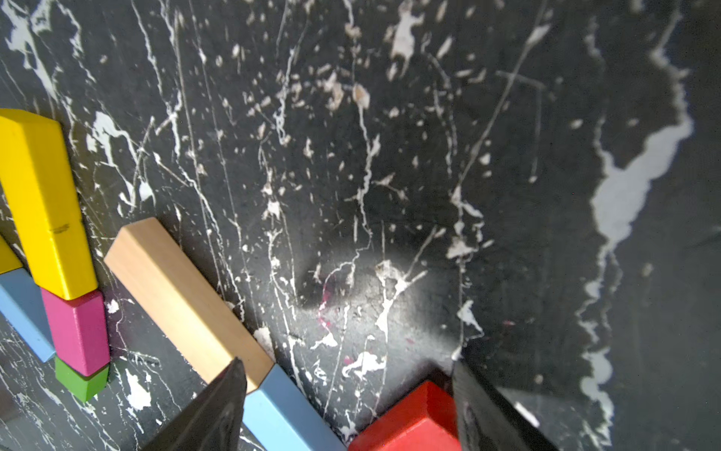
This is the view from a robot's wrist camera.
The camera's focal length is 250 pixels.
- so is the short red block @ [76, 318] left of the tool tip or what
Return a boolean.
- True
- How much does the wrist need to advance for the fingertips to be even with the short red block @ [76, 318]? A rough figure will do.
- Roughly 5 centimetres.
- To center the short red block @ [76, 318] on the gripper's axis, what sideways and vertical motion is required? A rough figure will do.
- 16 centimetres left, 2 centimetres down.
